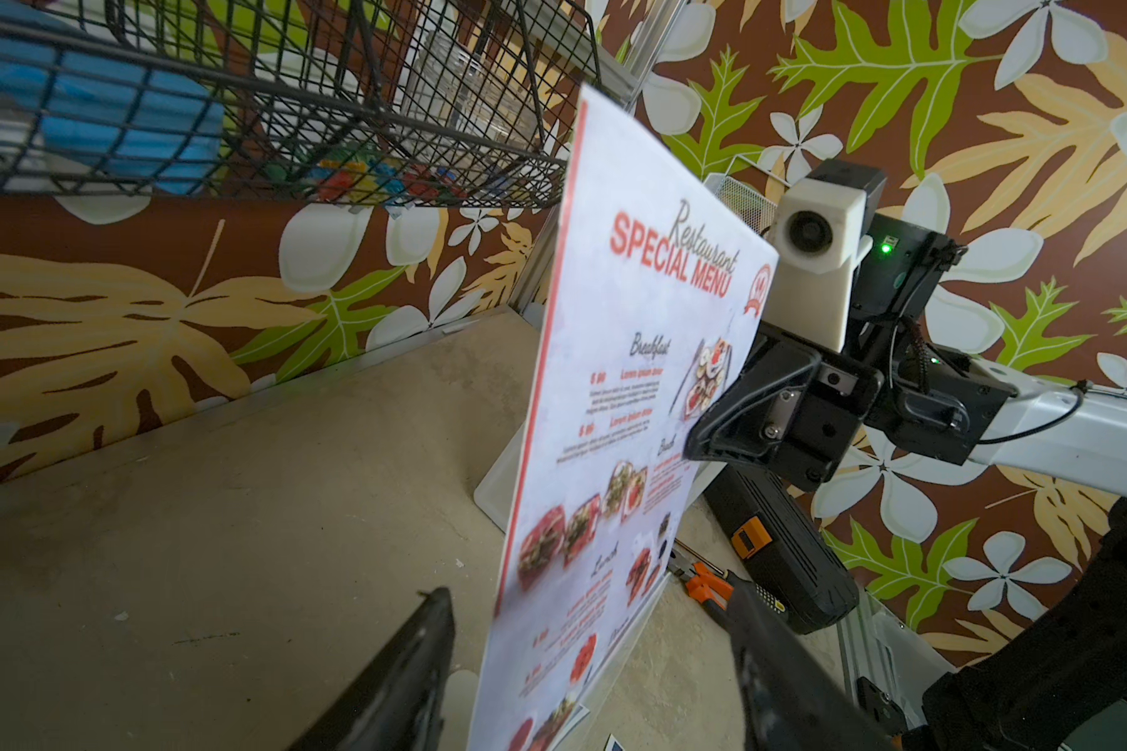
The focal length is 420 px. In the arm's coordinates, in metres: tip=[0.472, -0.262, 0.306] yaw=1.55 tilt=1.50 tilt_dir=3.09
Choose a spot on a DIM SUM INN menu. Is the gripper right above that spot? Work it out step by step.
DIM SUM INN menu: at (661, 275)
Going straight down, the gripper lands at: (523, 693)
Offset right in the picture ≈ -0.014 m, after correcting for the viewing angle (in raw pixels, the point is right of the landing spot)
Offset up in the picture ≈ 0.048 m
Picture right, in the arm's axes = (cos(yaw), sin(yaw)) = (cos(1.55), sin(1.55)) = (0.021, 1.000)
Picture up, in the arm's axes = (-sin(yaw), cos(yaw)) = (-1.000, 0.021)
Move = offset right × picture right + offset up × picture up = -0.014 × (0.021, 1.000) + 0.048 × (-1.000, 0.021) = (-0.048, -0.013) m
Target = tip + move = (0.472, -0.262) + (-0.048, -0.013) = (0.424, -0.275) m
Length of the move = √((-0.048)² + (-0.013)²) = 0.050 m
Lined up (within 0.02 m)? 0.050 ≥ 0.02, so no
